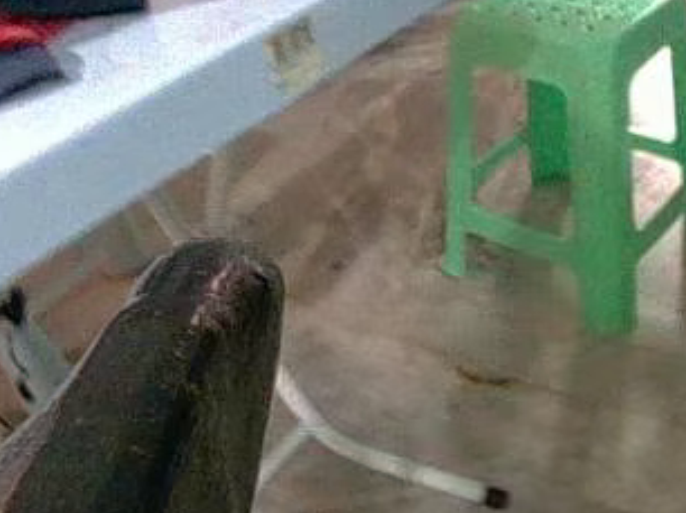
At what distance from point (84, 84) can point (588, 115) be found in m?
0.843

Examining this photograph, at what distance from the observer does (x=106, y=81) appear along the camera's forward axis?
1.269 feet

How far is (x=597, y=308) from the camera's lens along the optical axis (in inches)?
48.63

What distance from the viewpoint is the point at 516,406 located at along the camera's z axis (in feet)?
3.830

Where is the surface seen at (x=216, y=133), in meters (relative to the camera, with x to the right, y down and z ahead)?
(-0.054, -0.053, 0.401)

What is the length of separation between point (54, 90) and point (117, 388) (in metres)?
0.339

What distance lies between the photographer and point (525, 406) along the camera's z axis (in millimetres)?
1165

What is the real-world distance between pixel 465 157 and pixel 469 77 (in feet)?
0.422

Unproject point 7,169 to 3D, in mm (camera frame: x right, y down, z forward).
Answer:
(-120, -32, 343)

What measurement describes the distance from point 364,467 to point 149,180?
805 millimetres

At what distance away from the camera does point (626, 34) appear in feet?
3.527

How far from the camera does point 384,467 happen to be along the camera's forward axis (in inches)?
40.81

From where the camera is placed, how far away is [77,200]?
0.359 m

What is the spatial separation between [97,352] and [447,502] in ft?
3.397

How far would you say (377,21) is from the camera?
1.533 feet

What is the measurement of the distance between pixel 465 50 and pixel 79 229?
907 millimetres

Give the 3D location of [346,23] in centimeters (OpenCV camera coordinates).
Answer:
(0.2, -11.6, 45.2)

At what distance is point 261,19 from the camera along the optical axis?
1.384 feet
